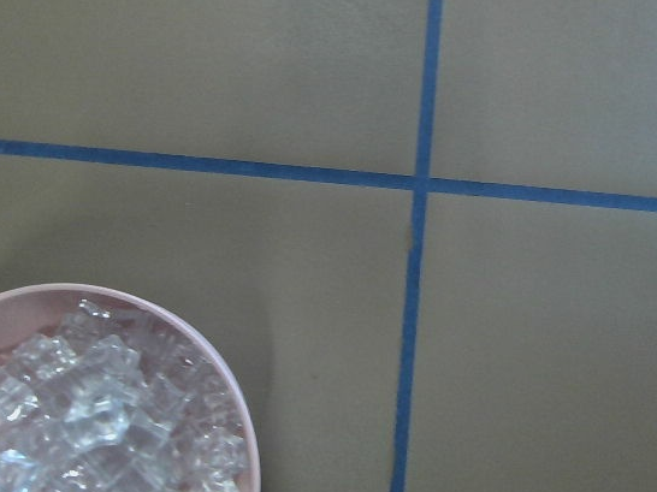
- How far into the scene is the point at (623, 321), counting from the camera? [cm] Digits only.
= 38.9
- Given the point at (656, 457) and the point at (4, 329), return the one farther from the camera.
= point at (656, 457)
- please estimate depth for the point at (144, 265)
[cm] Digits only.
= 38.7
- How far is the point at (59, 104) from me, looking through this camera? [cm] Digits only.
= 38.6
- Range to the point at (444, 396)? [cm] Digits only.
= 38.9
- So how far away from us is the point at (383, 304) in this picture? [cm] Digits only.
= 38.8
